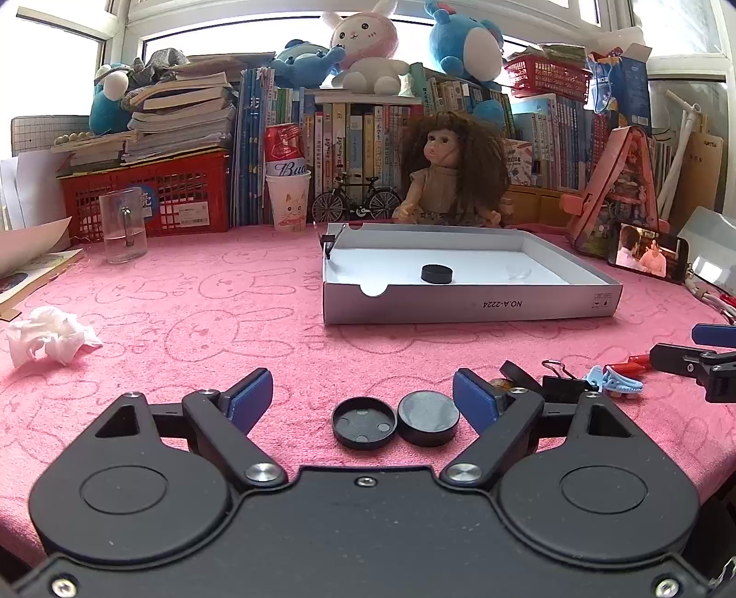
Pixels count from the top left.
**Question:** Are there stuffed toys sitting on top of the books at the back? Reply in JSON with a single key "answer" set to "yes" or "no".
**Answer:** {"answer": "yes"}

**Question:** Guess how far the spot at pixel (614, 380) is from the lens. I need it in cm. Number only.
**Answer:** 18.1

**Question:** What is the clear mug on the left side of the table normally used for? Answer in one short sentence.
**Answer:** It is used for holding drinks.

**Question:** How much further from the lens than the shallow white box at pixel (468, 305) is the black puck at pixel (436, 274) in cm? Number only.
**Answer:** 8.3

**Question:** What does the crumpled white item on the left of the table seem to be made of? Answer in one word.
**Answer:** Paper

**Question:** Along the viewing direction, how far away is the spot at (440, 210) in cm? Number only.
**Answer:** 57.4

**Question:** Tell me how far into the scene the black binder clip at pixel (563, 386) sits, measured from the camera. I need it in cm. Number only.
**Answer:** 16.8

